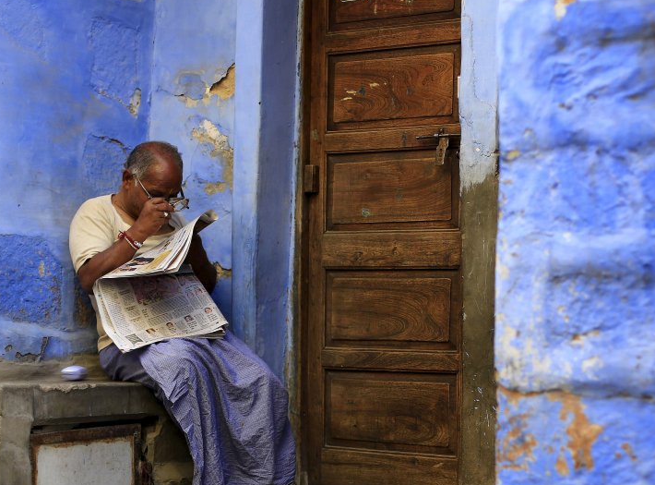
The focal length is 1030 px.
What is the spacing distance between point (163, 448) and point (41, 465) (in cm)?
50

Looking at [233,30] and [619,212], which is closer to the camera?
[619,212]

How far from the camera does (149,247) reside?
12.7 ft

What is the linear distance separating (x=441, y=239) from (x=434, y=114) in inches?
20.0

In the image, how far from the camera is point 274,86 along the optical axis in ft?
14.1

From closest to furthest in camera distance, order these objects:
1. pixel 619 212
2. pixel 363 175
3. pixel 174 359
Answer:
pixel 619 212 → pixel 174 359 → pixel 363 175

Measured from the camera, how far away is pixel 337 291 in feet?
14.1

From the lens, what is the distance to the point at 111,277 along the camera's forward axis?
3605 millimetres

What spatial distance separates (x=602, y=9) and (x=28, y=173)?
9.46 ft

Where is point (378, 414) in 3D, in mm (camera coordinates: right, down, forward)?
(207, 693, 4144)

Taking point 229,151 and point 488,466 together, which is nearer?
point 488,466

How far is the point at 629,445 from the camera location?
1633mm

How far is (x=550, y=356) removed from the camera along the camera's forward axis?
171 centimetres

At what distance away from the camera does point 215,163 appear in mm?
4388

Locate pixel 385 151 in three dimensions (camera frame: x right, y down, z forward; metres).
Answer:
(0.24, -0.37, 4.23)

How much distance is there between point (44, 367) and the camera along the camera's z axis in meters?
3.99

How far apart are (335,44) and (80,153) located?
1.16m

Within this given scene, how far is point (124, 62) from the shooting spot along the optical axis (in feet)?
14.8

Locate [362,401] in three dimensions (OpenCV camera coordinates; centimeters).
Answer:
(14, 65, 419)

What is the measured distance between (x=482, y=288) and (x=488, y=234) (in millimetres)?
198

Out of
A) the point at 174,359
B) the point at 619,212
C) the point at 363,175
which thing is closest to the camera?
the point at 619,212

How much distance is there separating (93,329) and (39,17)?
1279mm
